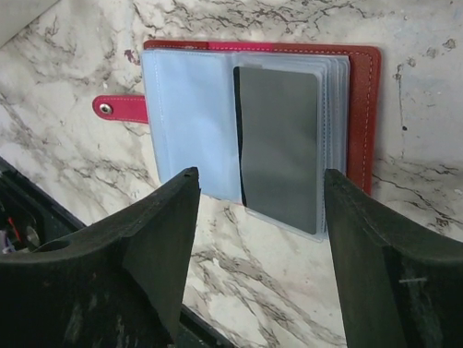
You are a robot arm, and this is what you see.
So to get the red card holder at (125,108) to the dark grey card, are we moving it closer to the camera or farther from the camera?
closer
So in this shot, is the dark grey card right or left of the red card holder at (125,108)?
right
